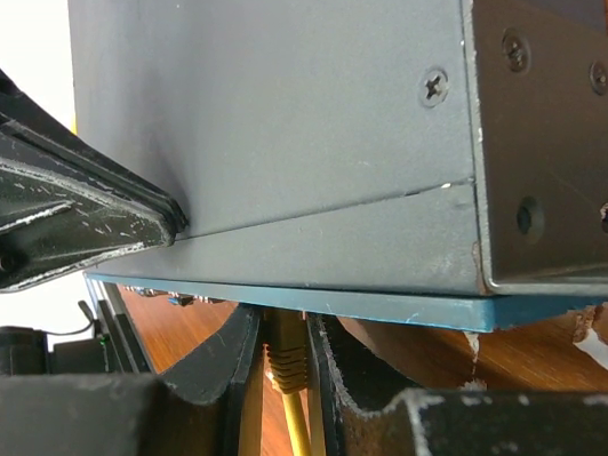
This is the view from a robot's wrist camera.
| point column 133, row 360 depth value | 45 centimeters. |
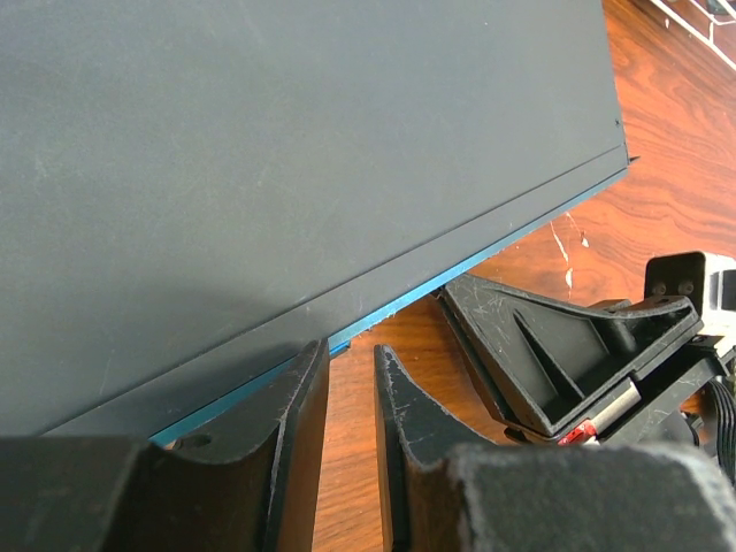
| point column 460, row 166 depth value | 20 centimeters. |
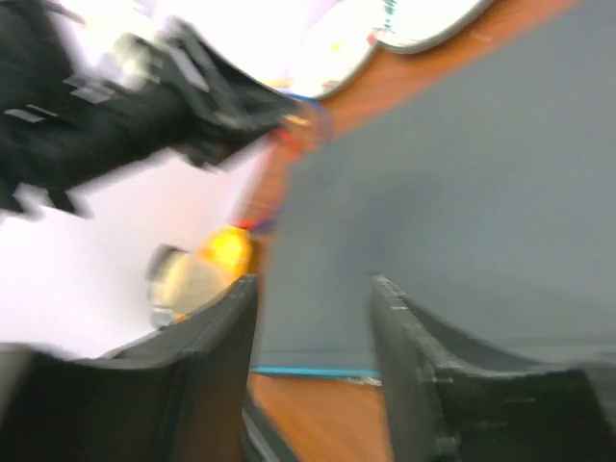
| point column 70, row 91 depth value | 23 centimeters. |
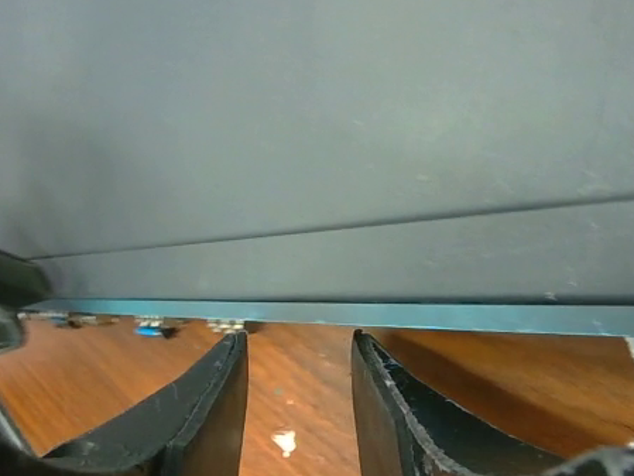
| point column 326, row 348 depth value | 18 centimeters. |
